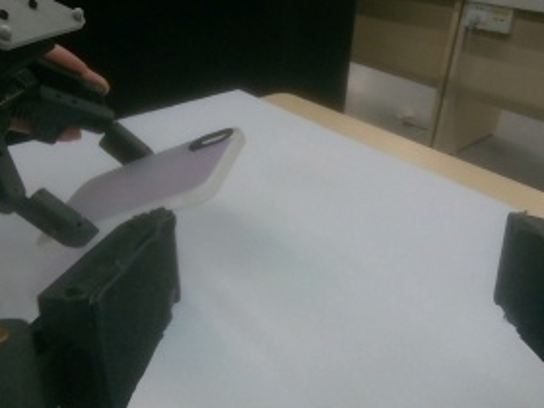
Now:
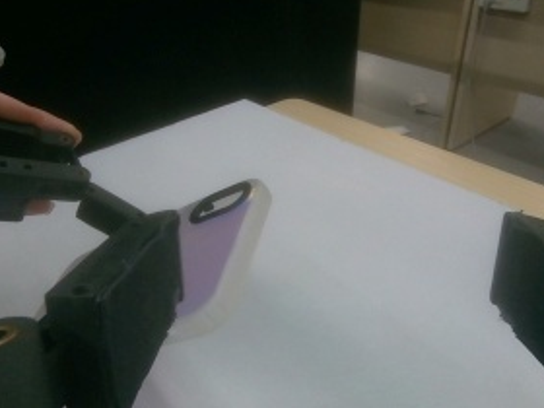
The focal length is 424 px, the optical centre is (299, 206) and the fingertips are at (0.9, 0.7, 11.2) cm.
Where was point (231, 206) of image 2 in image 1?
[216, 141]
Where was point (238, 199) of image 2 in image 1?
[221, 138]
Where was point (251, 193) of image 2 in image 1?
[232, 135]
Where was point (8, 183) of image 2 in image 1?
[58, 110]
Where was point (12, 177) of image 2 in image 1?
[63, 106]
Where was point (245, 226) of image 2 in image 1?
[224, 156]
